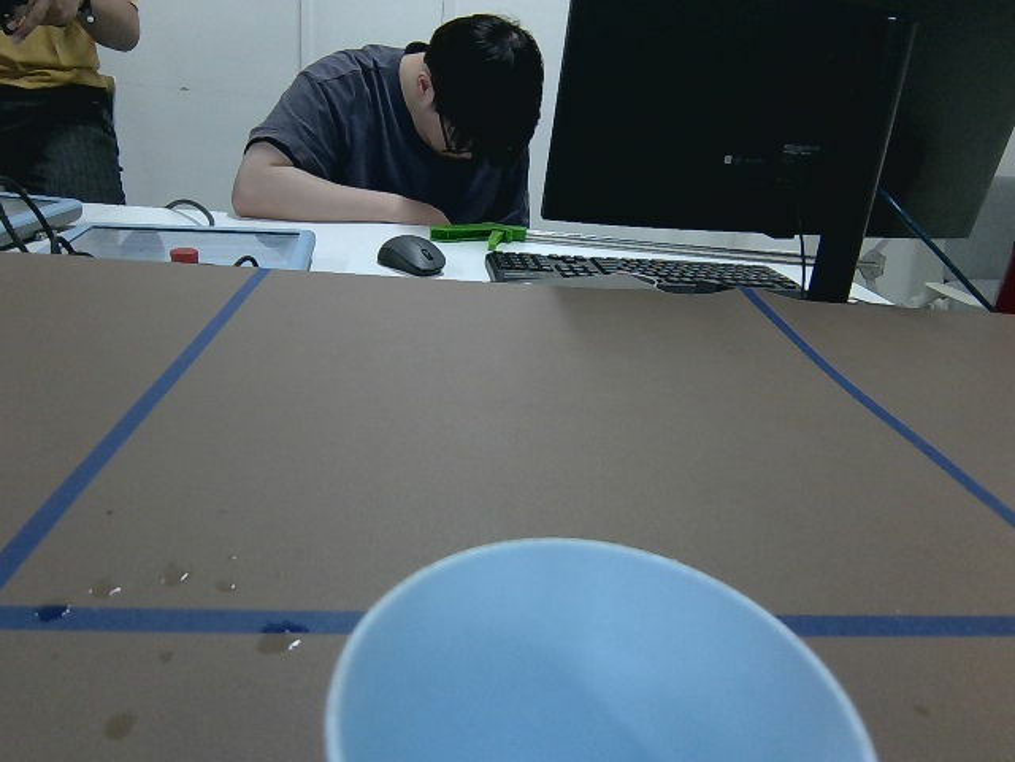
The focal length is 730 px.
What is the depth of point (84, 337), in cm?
42.5
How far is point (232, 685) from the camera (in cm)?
20.6
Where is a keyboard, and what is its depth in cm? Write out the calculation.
Location: (671, 277)
Edge pixels: (487, 267), (794, 282)
Size in pixels = √((794 - 487)² + (282 - 267)²) = 307 px
True size ≈ 43.2 cm
Depth = focal length · true size / size in pixels = 730 · 43.2 / 307 = 102.7 cm
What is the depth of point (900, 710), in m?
0.217
